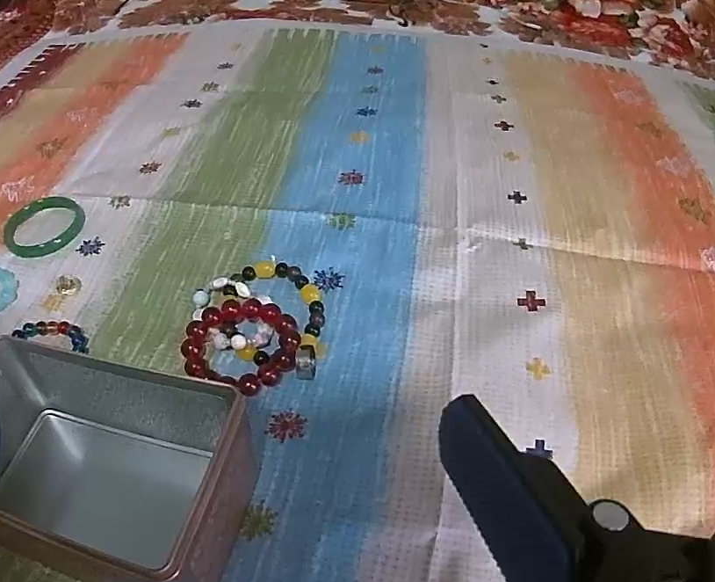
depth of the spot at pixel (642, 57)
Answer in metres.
0.70 m
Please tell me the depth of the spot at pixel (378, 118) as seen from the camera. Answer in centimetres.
53 cm
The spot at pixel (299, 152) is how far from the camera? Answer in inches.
19 in
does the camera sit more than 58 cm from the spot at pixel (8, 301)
No
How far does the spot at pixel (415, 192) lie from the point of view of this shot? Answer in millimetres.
446 mm
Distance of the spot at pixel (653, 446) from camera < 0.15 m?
No
